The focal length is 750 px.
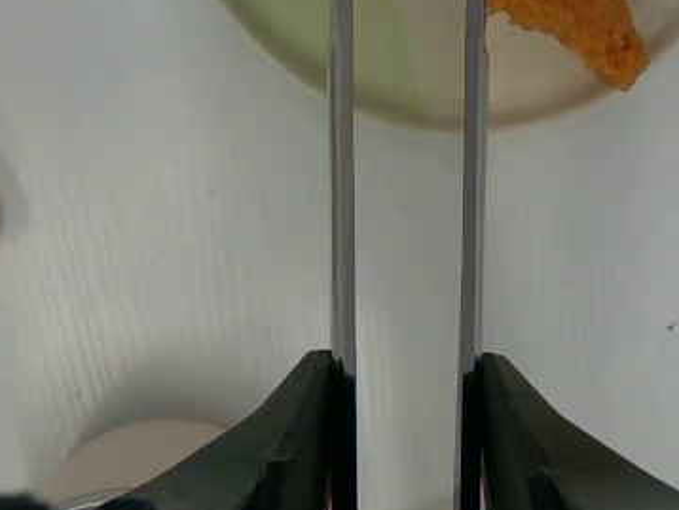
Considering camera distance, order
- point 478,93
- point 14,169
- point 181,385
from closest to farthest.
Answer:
point 478,93
point 14,169
point 181,385

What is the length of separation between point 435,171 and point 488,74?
4.3cm

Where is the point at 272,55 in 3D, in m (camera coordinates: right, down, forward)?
(-0.023, -0.070, 0.266)

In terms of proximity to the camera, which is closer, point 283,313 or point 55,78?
point 55,78

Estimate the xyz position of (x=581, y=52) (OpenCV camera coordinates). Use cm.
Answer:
(8.0, -6.7, 23.9)

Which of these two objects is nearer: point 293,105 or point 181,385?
point 293,105

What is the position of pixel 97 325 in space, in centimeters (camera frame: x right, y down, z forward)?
(-9.5, 2.8, 30.5)

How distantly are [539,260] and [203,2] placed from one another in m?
0.159

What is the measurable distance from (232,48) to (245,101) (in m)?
0.019

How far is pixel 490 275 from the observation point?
296 millimetres

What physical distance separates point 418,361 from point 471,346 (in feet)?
0.080

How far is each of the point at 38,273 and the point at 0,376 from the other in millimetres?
48

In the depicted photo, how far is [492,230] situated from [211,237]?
110 mm

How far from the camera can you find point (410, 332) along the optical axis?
30.3 centimetres

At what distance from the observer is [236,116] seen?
281 millimetres

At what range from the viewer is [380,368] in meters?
0.308

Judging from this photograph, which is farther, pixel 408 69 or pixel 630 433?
pixel 630 433

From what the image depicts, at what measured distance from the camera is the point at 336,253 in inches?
11.55

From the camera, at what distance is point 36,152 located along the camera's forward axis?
11.29 inches

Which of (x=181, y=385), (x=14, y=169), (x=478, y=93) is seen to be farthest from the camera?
(x=181, y=385)

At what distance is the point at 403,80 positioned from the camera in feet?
0.888

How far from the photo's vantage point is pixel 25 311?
30.4cm

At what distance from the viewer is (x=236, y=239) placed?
11.58 inches
